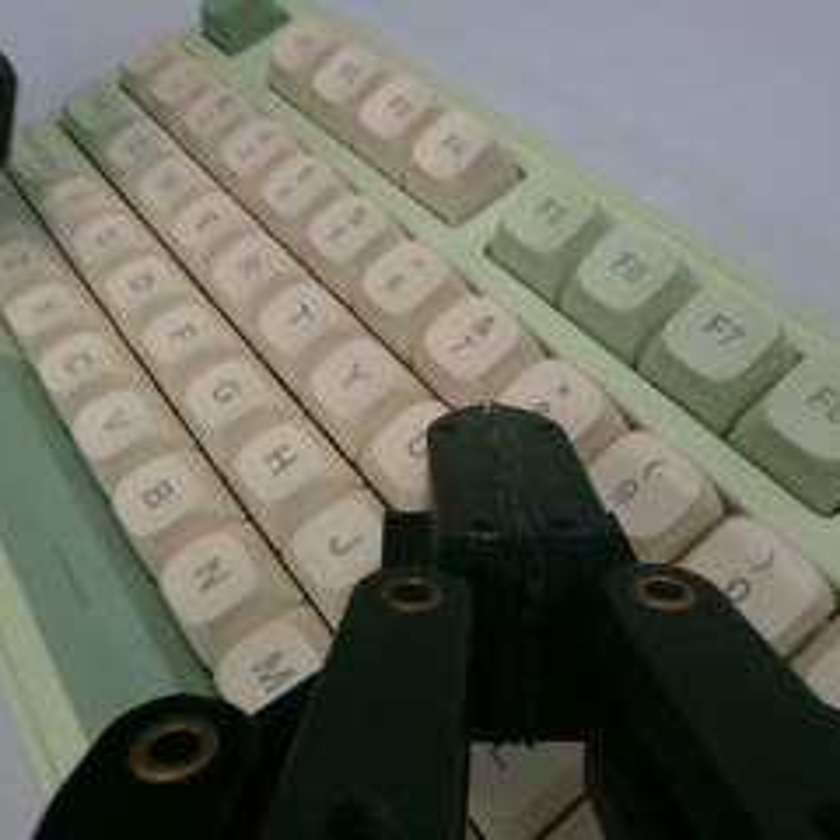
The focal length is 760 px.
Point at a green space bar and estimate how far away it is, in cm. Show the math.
Location: (127, 663)
Edges: (11, 565), (111, 515)
Size in pixels = √((111 − 11)² + (565 − 515)²) = 112 px
Physical size ≈ 1.8 cm
Depth = focal length × physical size ÷ size in pixels = 760 × 1.8 ÷ 112 = 12.2 cm
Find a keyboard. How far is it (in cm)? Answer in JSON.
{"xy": [278, 260], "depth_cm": 15.1}
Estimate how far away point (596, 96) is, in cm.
21.4
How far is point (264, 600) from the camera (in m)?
0.11
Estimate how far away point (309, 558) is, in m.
0.12
